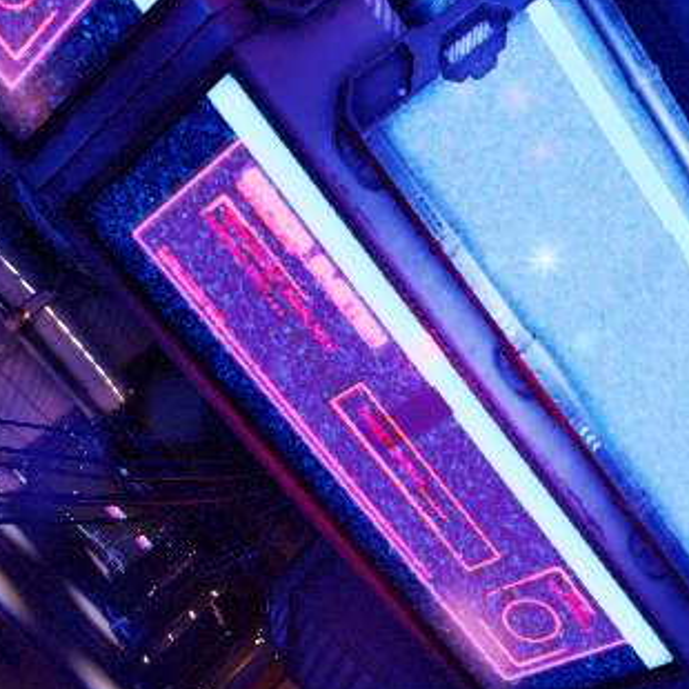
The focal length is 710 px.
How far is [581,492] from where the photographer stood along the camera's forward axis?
168 inches

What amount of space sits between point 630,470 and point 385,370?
4.95 feet

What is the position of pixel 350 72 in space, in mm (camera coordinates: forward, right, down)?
(3830, 29, -1467)

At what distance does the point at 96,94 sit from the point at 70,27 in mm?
371

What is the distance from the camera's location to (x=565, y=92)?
12.6 feet

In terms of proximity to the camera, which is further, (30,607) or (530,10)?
(30,607)

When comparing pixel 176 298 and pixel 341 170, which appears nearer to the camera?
pixel 341 170

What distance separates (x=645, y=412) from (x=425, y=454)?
4.27 ft

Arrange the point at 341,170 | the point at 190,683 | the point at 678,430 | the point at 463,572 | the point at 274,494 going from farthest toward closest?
the point at 190,683, the point at 274,494, the point at 463,572, the point at 678,430, the point at 341,170

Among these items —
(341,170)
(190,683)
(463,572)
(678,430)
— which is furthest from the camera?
(190,683)

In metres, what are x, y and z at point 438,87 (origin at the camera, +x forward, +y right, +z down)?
(3.66, 0.48, -1.32)

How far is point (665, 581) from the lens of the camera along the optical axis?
448cm

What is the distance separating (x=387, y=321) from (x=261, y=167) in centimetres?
111

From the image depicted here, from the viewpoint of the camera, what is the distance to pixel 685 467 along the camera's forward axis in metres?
4.18

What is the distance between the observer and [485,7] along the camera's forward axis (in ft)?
11.9

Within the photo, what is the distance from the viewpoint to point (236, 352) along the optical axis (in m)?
4.43

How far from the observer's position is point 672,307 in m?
4.09

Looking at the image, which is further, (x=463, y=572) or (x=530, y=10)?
(x=463, y=572)

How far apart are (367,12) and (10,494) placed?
392 cm

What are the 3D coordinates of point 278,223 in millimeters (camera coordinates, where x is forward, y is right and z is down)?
(4001, -371, -682)

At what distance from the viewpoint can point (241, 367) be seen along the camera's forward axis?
447cm

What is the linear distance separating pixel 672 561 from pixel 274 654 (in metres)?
31.9

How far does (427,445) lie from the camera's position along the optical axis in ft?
14.4
